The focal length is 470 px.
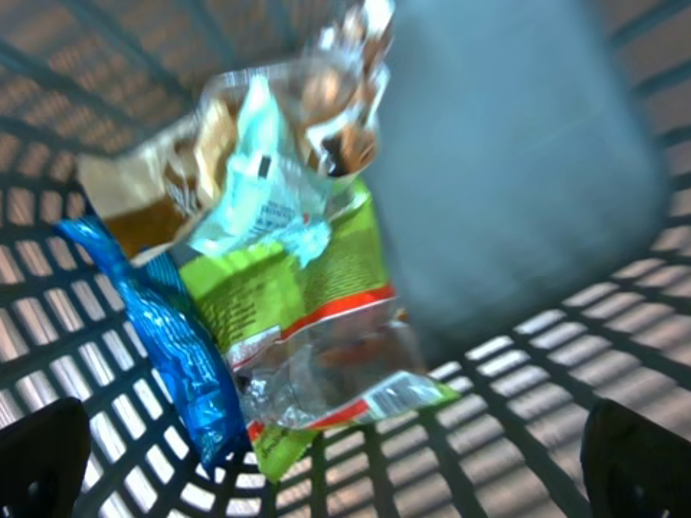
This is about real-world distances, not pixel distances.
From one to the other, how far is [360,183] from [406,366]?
12.0 centimetres

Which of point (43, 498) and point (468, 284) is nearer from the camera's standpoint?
point (43, 498)

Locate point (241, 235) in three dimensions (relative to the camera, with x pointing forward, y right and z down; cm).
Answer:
(21.0, -4.7, -1.1)

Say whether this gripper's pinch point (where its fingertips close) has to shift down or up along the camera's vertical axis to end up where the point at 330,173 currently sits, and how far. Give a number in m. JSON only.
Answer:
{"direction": "up", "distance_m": 0.076}

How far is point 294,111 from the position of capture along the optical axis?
0.760 feet

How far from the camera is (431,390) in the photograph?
27.0cm

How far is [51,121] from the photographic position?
0.232m

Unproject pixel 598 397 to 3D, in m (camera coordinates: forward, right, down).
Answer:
(0.218, 0.116, 0.064)

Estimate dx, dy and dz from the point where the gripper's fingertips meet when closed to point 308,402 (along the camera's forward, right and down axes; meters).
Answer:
(0.187, -0.018, 0.053)

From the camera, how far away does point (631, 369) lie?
224mm

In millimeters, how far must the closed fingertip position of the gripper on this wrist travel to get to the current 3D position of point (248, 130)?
154

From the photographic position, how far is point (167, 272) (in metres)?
0.307

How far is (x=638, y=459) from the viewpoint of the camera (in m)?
0.074

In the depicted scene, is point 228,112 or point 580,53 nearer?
point 228,112

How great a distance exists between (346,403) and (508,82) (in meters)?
0.235

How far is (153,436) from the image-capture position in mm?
268

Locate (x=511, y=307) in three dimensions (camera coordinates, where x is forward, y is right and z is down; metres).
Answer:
(0.322, 0.113, 0.033)

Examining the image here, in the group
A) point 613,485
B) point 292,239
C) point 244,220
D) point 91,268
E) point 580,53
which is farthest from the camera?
point 580,53

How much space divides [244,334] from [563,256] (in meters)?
0.220

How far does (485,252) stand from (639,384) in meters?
0.133

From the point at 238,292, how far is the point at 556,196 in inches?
8.83

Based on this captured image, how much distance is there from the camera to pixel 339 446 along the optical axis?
0.287 meters

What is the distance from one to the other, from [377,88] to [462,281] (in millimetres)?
145

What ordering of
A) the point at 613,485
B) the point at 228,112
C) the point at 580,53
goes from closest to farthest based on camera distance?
the point at 613,485 < the point at 228,112 < the point at 580,53

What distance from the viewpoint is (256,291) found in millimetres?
305

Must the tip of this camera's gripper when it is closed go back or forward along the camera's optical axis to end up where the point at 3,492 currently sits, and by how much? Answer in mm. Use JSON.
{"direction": "back", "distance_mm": 26}
